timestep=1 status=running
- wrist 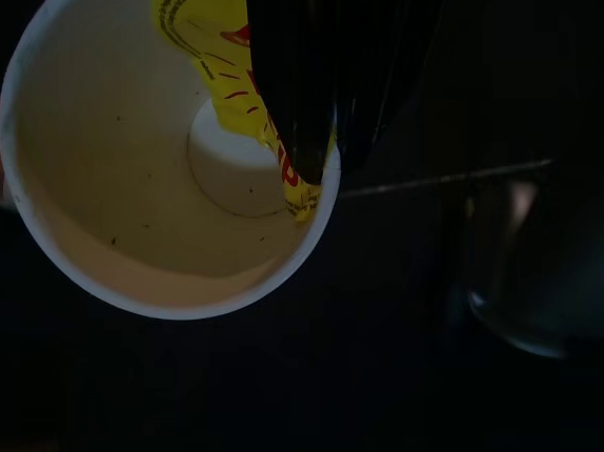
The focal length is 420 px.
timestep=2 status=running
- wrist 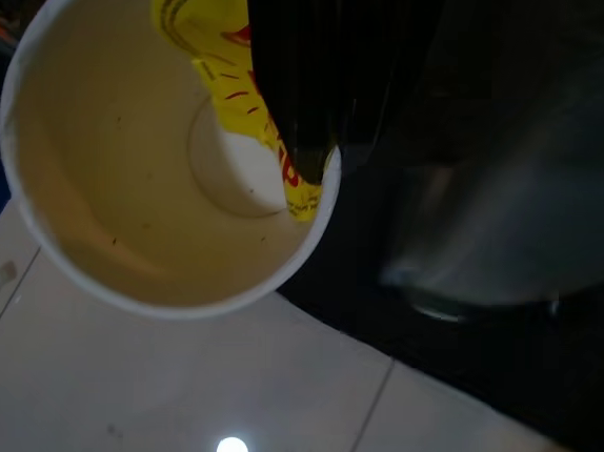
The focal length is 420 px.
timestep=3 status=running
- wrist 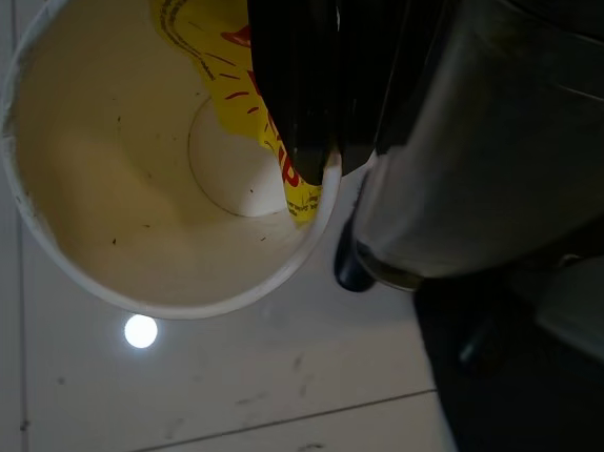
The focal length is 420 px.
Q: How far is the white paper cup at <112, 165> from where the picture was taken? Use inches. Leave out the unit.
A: 5.2
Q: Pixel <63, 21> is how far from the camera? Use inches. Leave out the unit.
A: 3.2
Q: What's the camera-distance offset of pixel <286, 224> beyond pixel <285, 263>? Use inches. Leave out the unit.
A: 2.0
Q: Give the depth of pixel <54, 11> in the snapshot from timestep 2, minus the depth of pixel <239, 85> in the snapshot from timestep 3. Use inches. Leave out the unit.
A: -1.1
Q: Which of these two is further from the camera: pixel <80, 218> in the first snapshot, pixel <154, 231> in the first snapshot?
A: pixel <154, 231> in the first snapshot
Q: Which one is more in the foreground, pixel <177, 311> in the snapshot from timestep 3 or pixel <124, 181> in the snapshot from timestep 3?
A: pixel <177, 311> in the snapshot from timestep 3
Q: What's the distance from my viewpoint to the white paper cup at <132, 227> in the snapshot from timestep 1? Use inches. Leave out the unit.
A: 5.3
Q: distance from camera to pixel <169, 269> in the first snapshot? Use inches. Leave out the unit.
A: 5.1
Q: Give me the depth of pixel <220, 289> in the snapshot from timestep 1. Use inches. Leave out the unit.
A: 4.5
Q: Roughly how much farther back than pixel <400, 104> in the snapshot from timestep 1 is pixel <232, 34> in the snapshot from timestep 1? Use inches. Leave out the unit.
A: 1.0
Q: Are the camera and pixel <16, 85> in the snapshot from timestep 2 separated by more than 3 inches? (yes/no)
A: yes
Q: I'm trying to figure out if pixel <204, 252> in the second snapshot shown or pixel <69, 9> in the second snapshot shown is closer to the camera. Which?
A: pixel <69, 9> in the second snapshot shown
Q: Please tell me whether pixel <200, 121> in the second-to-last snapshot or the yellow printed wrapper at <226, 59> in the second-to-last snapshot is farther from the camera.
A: pixel <200, 121> in the second-to-last snapshot
